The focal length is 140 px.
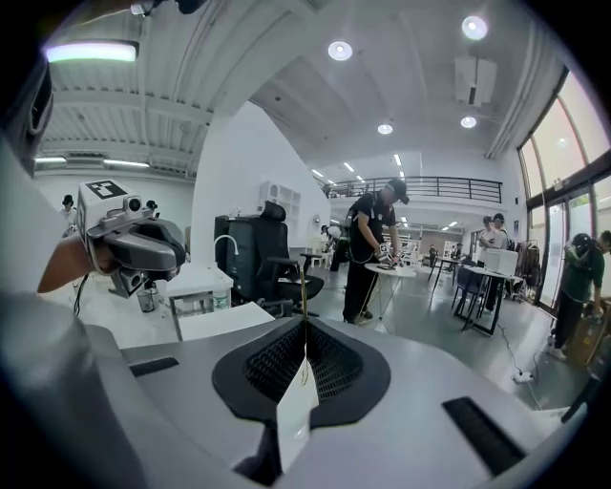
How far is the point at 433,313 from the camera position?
1562 mm

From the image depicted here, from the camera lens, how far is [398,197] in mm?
1189

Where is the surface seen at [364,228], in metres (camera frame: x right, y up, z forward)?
(0.537, 0.139, 1.291)

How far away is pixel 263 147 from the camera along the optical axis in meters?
2.529

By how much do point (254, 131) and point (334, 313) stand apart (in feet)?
10.965

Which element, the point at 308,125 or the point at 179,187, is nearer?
the point at 179,187

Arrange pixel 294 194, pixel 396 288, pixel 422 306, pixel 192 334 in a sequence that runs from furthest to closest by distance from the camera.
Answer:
1. pixel 294 194
2. pixel 396 288
3. pixel 422 306
4. pixel 192 334

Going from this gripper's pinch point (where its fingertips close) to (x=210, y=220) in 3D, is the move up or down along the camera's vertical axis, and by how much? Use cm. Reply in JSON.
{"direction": "up", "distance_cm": 31.7}

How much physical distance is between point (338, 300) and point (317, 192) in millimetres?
3244

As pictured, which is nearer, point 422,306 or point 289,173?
point 422,306

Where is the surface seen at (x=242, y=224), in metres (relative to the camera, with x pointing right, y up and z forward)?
(-0.665, 0.194, 1.415)

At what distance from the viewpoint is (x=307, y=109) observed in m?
3.825

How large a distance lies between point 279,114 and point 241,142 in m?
3.556

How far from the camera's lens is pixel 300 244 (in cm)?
337.9

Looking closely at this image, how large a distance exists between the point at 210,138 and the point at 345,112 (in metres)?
4.621

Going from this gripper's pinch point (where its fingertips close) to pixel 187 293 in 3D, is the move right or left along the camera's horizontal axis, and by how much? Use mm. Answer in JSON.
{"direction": "left", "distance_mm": 773}

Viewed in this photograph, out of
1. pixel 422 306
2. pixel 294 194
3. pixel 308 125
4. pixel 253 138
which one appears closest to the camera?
pixel 422 306

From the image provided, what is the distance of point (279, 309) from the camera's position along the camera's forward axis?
1319mm

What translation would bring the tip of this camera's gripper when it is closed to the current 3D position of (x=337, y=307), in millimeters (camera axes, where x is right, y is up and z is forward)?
(409, -784, 1676)

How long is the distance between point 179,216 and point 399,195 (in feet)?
16.314

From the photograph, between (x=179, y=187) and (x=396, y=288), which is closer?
(x=396, y=288)

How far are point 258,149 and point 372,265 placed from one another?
2819mm

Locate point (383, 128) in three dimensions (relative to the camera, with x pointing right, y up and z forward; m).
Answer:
(2.469, 3.729, 3.588)

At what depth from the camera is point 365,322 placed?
1.436 m

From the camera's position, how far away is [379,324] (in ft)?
4.583

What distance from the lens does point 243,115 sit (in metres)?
1.957

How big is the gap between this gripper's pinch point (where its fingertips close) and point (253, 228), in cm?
122.8
